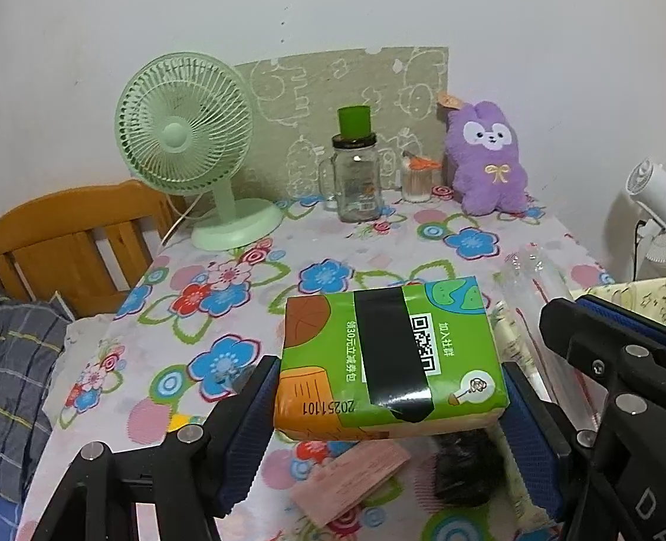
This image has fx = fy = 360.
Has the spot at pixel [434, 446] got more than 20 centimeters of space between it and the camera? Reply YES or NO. YES
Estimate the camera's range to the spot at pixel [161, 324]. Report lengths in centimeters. That's 44.7 centimeters.
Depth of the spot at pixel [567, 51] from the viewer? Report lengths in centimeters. Its depth is about 52.1 centimeters.
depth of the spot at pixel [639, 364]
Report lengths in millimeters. Roughly 61 millimeters.
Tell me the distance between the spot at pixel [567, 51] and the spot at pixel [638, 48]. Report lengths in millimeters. About 214 millimeters.
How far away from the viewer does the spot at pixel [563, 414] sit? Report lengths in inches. Estimated at 2.9 inches.
